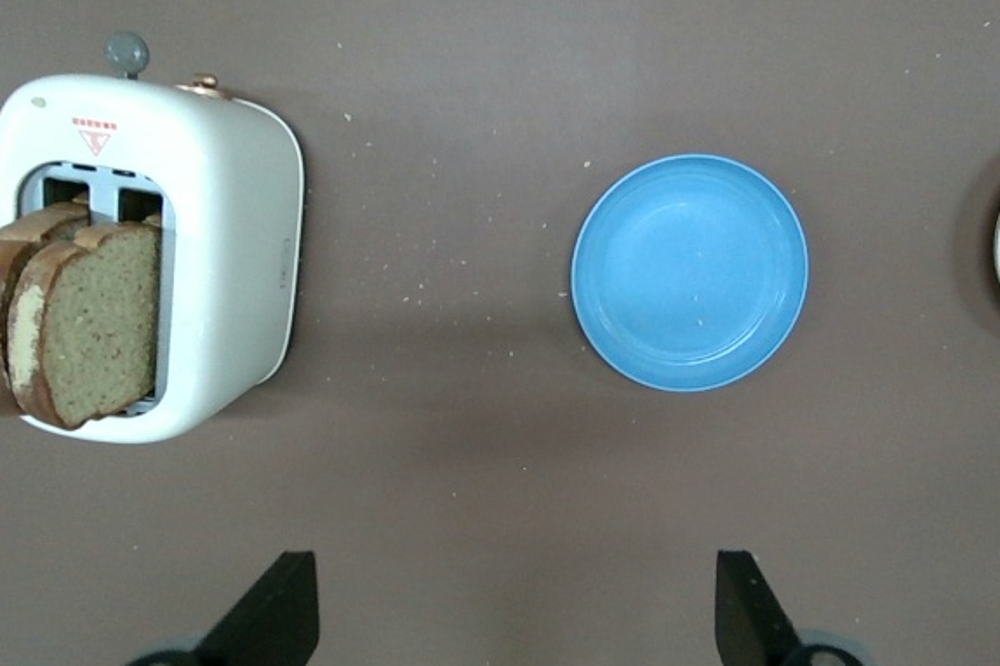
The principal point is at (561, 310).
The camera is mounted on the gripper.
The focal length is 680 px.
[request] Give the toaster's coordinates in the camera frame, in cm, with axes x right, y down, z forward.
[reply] (-21.6, -9.1, 38.9)
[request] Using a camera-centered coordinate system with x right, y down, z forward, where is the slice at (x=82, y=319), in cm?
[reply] (-25.5, 0.5, 35.4)
